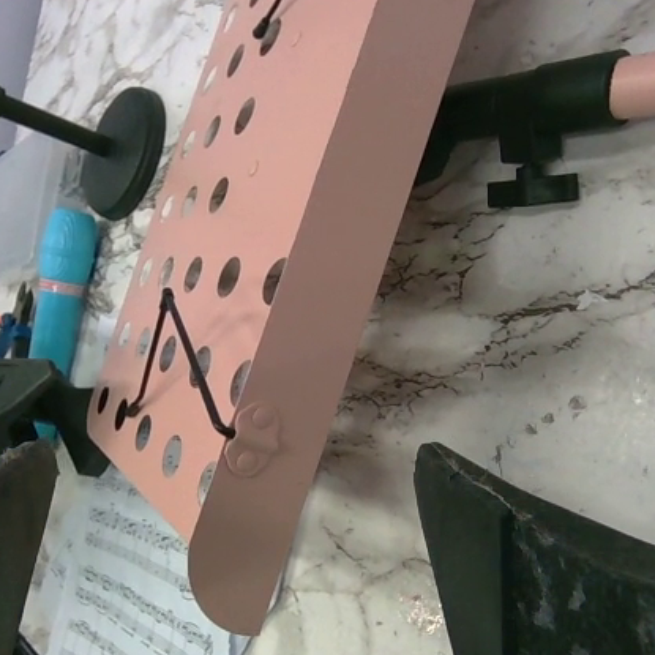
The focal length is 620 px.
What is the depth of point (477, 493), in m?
0.106
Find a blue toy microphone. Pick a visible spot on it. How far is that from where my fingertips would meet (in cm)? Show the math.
Where the fingertips would meet: at (231, 456), depth ≈ 14.9 cm
Blue toy microphone: at (65, 253), depth ≈ 51.1 cm
Ahead = object depth - fingertip depth = 51.1 - 14.9 = 36.2 cm
Right of the fingertips ≈ -15.2 cm
Down from the fingertips ≈ -12.1 cm
Total distance = sqrt(ahead^2 + right^2 + down^2) = sqrt(36.2^2 + (-15.2)^2 + (-12.1)^2) = 41.1 cm
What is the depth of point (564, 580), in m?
0.076
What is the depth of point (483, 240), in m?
0.256
